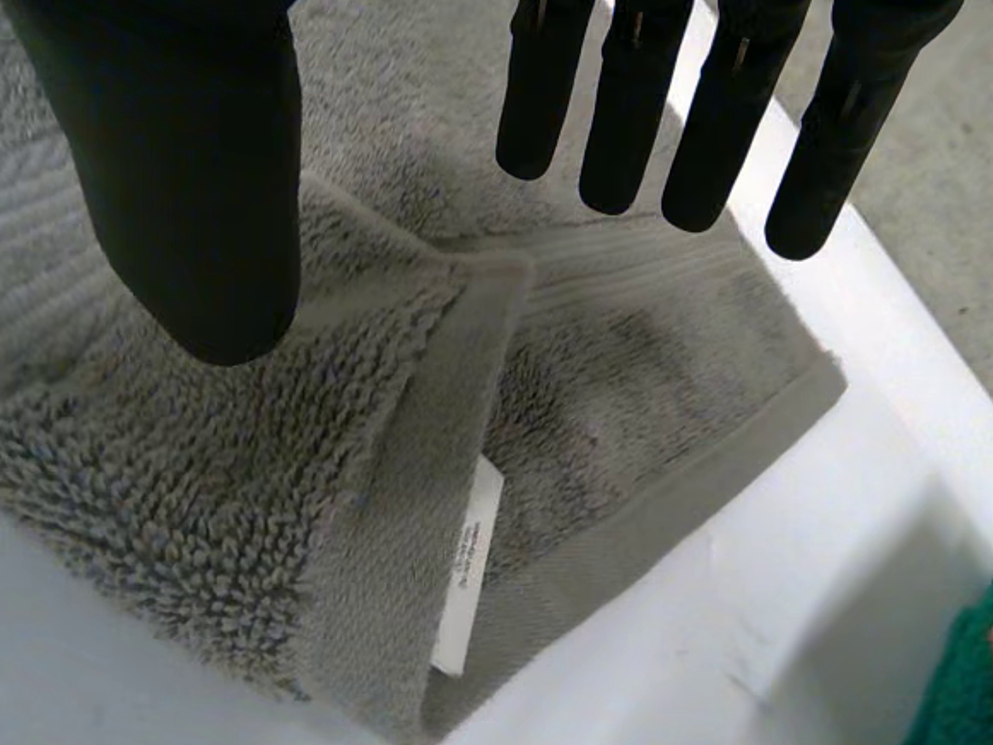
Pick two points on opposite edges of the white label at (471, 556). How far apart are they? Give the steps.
True size: about 4.5 cm
Opposite edges: (444, 674), (493, 465)
Size in pixels = sqrt((493 - 444)^2 + (674 - 465)^2) = 215 px
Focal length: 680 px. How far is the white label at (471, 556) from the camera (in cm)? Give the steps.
Depth = focal length * true size / size in pixels = 680 * 4.5 / 215 = 14.2 cm
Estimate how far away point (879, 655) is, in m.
0.23
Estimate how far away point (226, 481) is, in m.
0.10
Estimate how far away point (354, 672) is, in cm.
9.5
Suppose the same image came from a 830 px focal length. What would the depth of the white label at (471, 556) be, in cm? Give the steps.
Depth = focal length * true size / size in pixels = 830 * 4.5 / 215 = 17.4 cm
